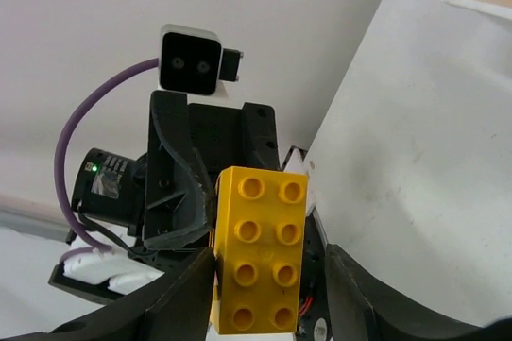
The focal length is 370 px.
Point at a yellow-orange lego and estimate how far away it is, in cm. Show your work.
Location: (259, 230)
Edge pixels: (249, 333), (262, 170)
Size in pixels = √((262 − 249)² + (333 − 170)²) = 164 px
True size ≈ 6.2 cm
Depth = focal length × true size / size in pixels = 370 × 6.2 / 164 = 14.0 cm
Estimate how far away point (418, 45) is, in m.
0.404
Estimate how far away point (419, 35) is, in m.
0.407
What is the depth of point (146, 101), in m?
0.640
